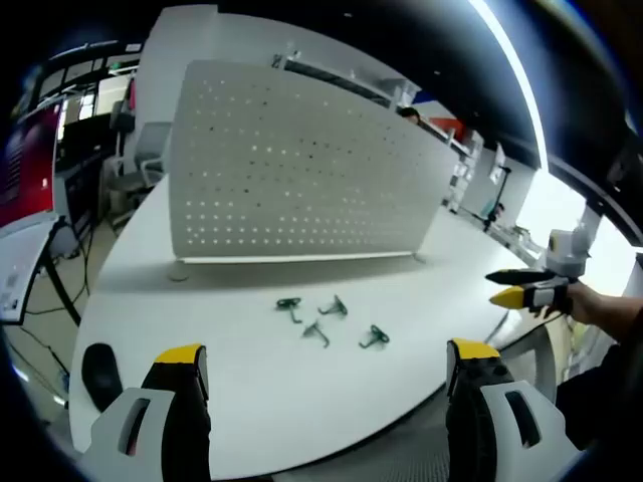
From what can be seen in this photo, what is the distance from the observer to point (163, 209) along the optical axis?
0.502m

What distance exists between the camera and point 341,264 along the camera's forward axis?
51.6cm

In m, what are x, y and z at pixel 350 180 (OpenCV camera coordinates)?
(0.051, -0.135, 0.424)

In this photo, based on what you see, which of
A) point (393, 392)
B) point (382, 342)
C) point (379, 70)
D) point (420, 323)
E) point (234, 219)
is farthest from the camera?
point (379, 70)

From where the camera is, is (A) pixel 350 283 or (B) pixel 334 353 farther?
(A) pixel 350 283

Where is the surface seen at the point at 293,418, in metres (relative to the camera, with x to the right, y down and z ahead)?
(-0.037, 0.205, 0.191)

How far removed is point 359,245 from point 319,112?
0.336 m

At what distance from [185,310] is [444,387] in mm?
446

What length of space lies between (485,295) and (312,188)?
66.1cm

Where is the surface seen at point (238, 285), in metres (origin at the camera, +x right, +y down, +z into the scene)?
(-0.156, 0.072, 0.360)

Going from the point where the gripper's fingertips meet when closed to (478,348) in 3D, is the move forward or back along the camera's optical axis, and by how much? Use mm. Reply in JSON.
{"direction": "back", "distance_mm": 43}

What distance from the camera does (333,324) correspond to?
34.5 centimetres

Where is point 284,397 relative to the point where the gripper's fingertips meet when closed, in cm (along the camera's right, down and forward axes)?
(-4.8, 13.8, 9.0)

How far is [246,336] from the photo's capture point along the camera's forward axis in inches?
10.92

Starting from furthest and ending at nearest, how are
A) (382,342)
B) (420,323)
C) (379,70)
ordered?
(379,70) > (420,323) > (382,342)

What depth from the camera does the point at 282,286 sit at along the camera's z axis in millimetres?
394

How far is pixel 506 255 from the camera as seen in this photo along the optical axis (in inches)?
47.44

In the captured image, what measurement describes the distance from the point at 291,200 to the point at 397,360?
1.127ft

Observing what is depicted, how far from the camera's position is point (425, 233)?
66.0 cm

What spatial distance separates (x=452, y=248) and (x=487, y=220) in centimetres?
144.8

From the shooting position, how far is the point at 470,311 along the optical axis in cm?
46.7

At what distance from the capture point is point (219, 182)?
315 millimetres

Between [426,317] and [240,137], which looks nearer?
[240,137]

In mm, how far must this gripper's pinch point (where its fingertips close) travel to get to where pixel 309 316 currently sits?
235

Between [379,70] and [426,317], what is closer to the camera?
[426,317]

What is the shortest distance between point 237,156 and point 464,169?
4.610 m

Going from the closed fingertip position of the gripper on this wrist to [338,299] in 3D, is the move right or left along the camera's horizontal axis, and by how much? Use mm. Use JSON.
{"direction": "right", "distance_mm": 26}
